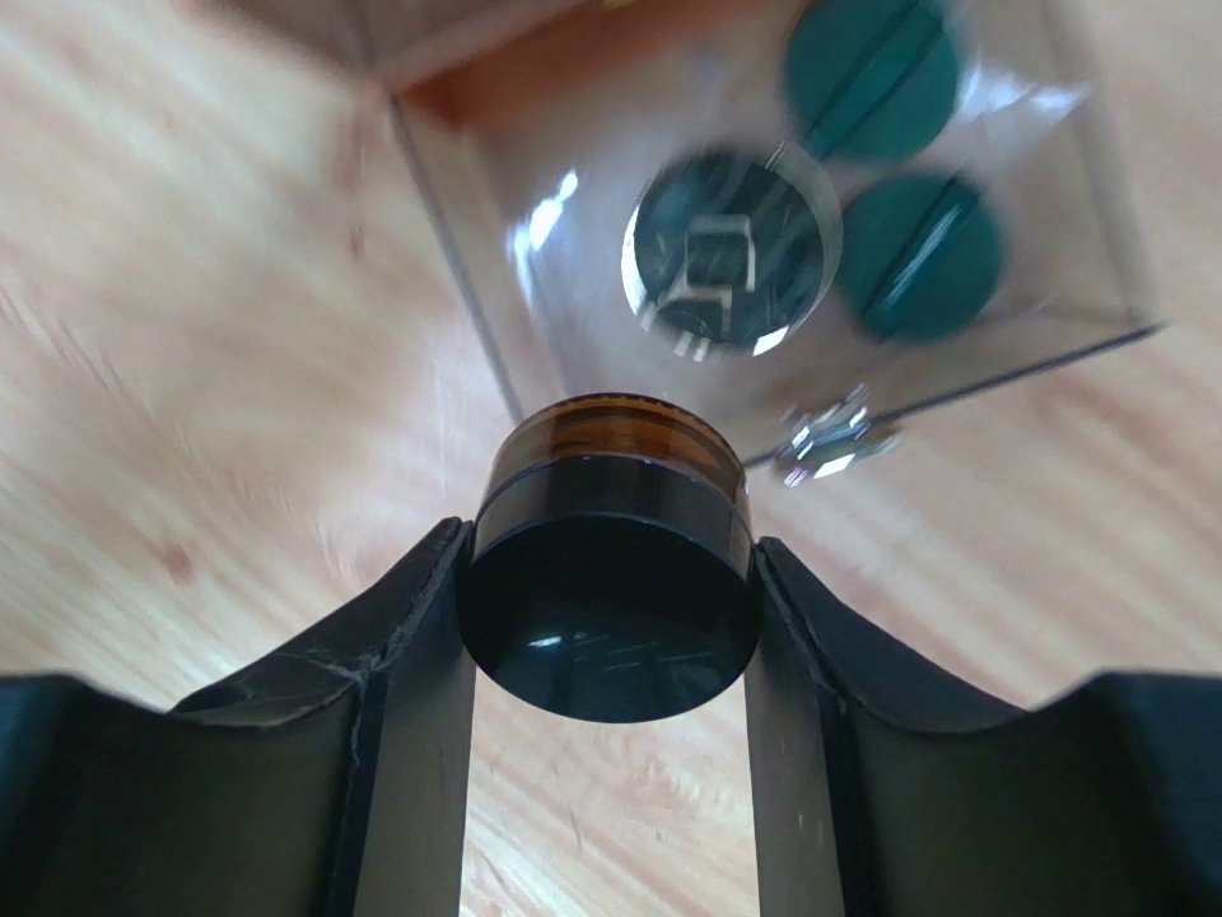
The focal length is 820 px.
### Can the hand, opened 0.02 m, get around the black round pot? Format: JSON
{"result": false}

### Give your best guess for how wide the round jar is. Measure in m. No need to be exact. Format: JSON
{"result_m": 0.06}

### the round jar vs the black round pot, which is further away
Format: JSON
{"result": "round jar"}

